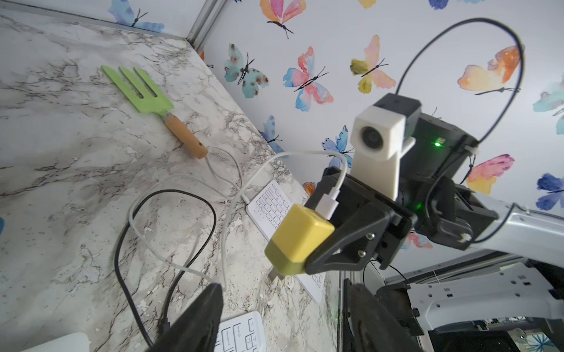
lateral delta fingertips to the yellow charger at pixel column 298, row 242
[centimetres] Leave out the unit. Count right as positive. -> +0.9
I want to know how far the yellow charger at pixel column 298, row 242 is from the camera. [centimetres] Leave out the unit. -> 13.6
